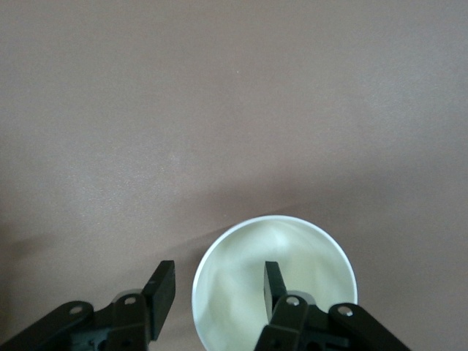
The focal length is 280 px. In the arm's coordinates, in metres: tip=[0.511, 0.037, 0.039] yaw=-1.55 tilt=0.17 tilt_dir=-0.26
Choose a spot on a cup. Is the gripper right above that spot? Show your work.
Cup: pixel (300, 245)
Where the gripper would land: (219, 271)
Gap right in the image ≈ 0.057 m
Gap up in the image ≈ 0.017 m
Image right, in the arm's axes = (cos(yaw), sin(yaw)) = (cos(-1.55), sin(-1.55)) = (0.021, -1.000)
Image up, in the arm's axes = (-sin(yaw), cos(yaw)) = (1.000, 0.021)
Move = gap right * image right + gap up * image up = 0.057 * (0.021, -1.000) + 0.017 * (1.000, 0.021) = (0.018, -0.057) m
New position = tip + move = (0.511, 0.037) + (0.018, -0.057) = (0.529, -0.020) m
Length of the move = sqrt(0.018^2 + (-0.057)^2) = 0.060 m
Lined up (within 0.02 m)? 0.060 >= 0.02, so no
